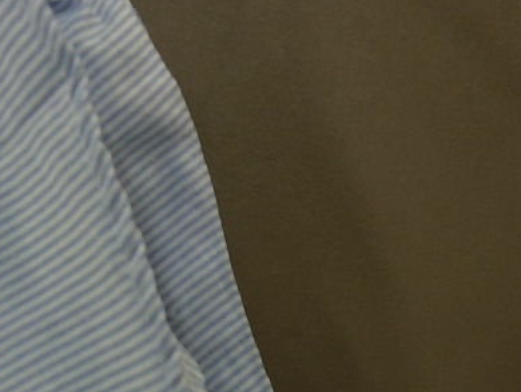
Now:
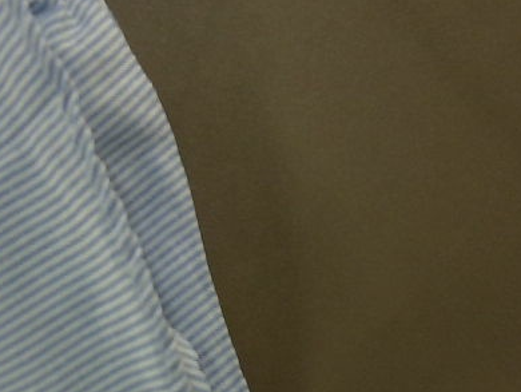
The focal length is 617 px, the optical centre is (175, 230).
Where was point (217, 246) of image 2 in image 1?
[242, 246]
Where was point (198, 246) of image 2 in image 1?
[221, 245]
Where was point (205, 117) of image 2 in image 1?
[230, 115]
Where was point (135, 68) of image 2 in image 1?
[159, 66]
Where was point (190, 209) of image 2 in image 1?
[213, 207]
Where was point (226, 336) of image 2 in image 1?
[249, 336]
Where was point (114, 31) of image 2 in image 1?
[138, 28]
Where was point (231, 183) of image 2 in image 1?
[257, 183]
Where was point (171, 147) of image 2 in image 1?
[194, 145]
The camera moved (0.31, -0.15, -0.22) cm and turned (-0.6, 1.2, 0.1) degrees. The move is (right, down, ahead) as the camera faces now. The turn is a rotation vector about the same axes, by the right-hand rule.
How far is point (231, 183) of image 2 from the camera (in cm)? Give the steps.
In image 1: (257, 183)
Lens distortion: small
Corrected for the turn = (257, 183) rotated by (0.6, -1.2, -0.1) degrees = (244, 176)
Disparity in x = 244 - 231 = 13 px
Pixels from centre = 244 - 175 = 69 px
Depth = (focal length * move right - pixels from centre * move ahead) / disparity = (617 * 0.31 - 69 * (-0.22)) / 13 = (191.27 - (-15.18)) / 13 = 206.45 / 13 = 15.9 cm
